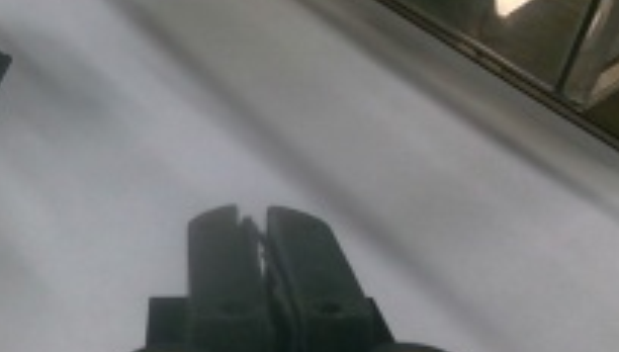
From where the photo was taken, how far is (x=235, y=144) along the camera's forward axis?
24.2 cm

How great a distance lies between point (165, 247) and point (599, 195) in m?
0.142

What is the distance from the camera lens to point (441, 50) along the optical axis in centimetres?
28.7

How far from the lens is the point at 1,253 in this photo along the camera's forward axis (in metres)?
0.201

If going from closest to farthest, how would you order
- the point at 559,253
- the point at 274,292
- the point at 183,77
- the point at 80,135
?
the point at 274,292 < the point at 559,253 < the point at 80,135 < the point at 183,77

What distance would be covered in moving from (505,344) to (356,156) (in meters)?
0.082

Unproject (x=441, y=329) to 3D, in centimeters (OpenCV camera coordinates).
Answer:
(3.6, 4.4, 19.4)

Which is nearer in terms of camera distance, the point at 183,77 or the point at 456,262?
the point at 456,262

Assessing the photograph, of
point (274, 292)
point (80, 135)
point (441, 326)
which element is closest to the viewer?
point (274, 292)

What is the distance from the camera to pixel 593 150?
249 mm

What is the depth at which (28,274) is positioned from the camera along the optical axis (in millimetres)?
196

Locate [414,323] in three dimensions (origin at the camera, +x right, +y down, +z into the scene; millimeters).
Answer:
(29, 43, 195)

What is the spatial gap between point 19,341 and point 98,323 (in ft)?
0.078

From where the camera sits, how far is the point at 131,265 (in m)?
0.202

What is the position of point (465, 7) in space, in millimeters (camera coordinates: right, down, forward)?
(37, -41, 173)

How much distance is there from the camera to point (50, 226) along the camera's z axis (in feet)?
0.691

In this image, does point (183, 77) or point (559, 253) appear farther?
point (183, 77)

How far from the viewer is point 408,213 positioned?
0.223 meters

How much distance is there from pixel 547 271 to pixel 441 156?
0.178 ft

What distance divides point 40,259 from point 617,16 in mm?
167

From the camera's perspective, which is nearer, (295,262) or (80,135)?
(295,262)

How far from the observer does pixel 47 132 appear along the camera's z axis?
0.796 feet

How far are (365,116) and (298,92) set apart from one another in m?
0.028
